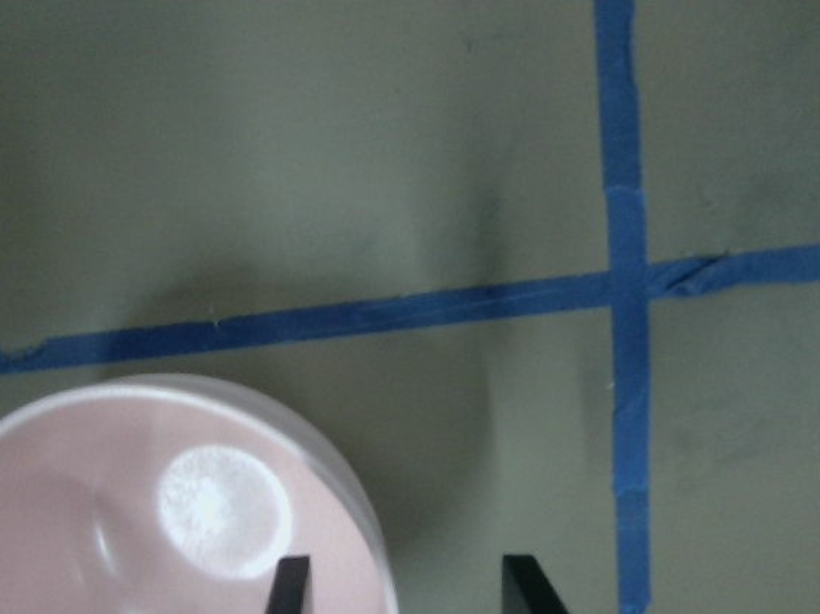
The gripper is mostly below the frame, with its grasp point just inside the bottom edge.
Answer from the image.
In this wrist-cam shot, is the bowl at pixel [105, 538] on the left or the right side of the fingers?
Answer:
left
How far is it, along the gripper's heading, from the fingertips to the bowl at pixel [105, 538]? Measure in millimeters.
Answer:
50
